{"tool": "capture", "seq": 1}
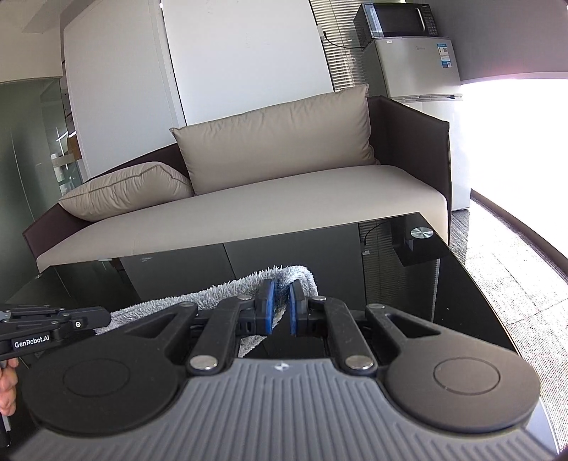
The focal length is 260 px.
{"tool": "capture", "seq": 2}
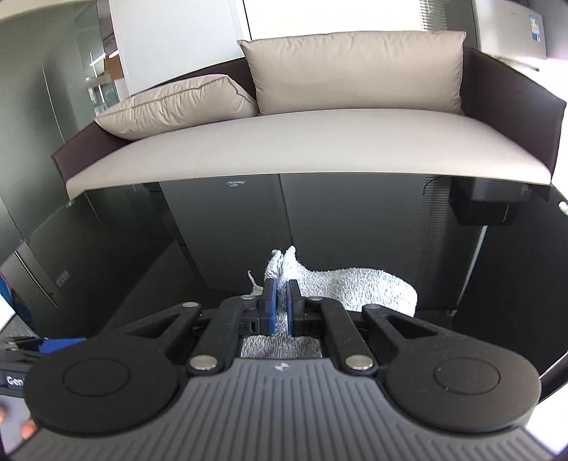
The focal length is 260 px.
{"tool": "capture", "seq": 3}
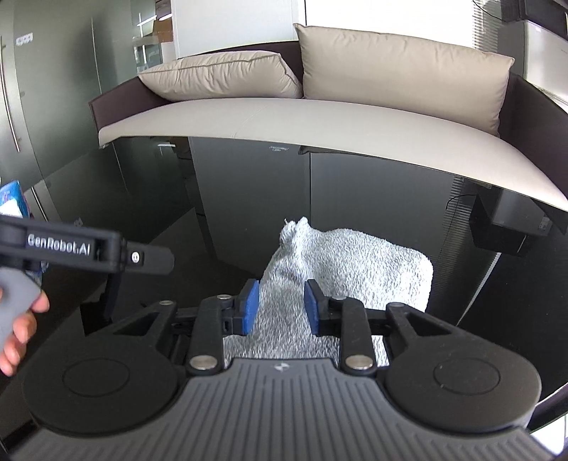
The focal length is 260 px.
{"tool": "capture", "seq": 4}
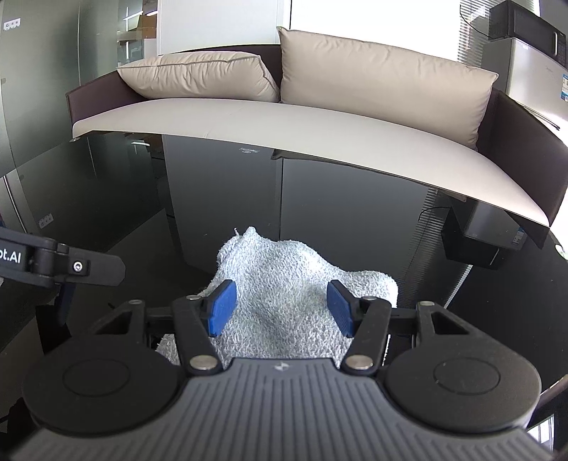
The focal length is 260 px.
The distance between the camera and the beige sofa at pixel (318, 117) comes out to eighty-three centimetres.
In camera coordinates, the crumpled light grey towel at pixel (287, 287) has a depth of seventeen centimetres.
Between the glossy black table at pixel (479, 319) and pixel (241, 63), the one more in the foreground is the glossy black table at pixel (479, 319).
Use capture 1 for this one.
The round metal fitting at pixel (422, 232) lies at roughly thirty-nine centimetres from the camera.
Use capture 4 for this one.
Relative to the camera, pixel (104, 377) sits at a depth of four centimetres.
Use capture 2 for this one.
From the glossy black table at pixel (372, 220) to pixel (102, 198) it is sixty-five centimetres.
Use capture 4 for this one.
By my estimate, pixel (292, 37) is ninety-five centimetres from the camera.
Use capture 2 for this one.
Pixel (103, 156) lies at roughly one hundred thirty centimetres from the camera.
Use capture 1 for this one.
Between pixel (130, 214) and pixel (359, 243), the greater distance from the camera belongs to pixel (130, 214).
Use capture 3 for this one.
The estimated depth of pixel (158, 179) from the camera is forty-one centimetres.
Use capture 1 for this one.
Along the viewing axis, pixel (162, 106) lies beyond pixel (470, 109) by thirty-eight centimetres.
